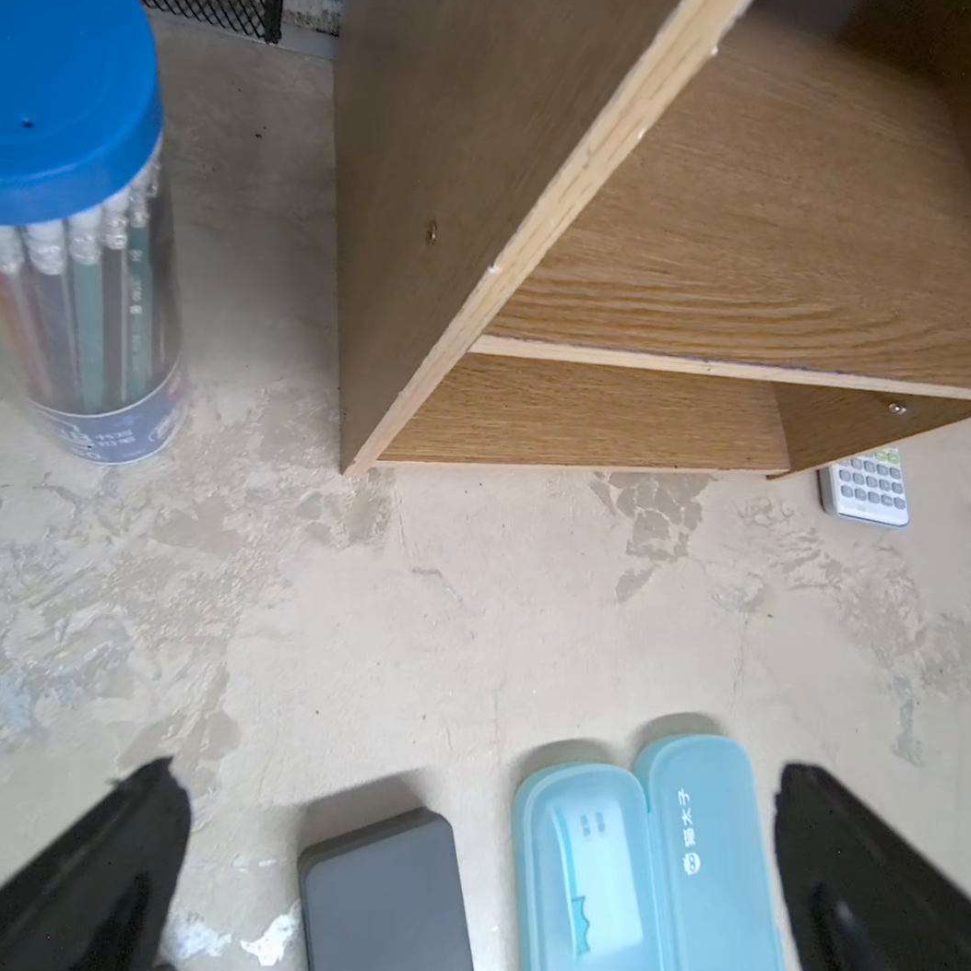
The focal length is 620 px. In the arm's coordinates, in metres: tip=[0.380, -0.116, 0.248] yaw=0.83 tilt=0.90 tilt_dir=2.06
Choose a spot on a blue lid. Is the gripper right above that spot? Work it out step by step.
Blue lid: pixel (16, 193)
Going straight down, the gripper lands at: (297, 729)
Error right in the image ≈ -0.090 m
Error up in the image ≈ 0.103 m
Image right, in the arm's axes = (cos(yaw), sin(yaw)) = (cos(0.83), sin(0.83)) = (0.675, 0.738)
Image up, in the arm's axes = (-sin(yaw), cos(yaw)) = (-0.738, 0.675)
Move = error right * image right + error up * image up = -0.090 * (0.675, 0.738) + 0.103 * (-0.738, 0.675) = (-0.137, 0.003) m
Target = tip + move = (0.380, -0.116) + (-0.137, 0.003) = (0.243, -0.113) m
Distance to move = sqrt((-0.137)^2 + 0.003^2) = 0.137 m
Lined up (within 0.02 m)? 0.137 >= 0.02, so no
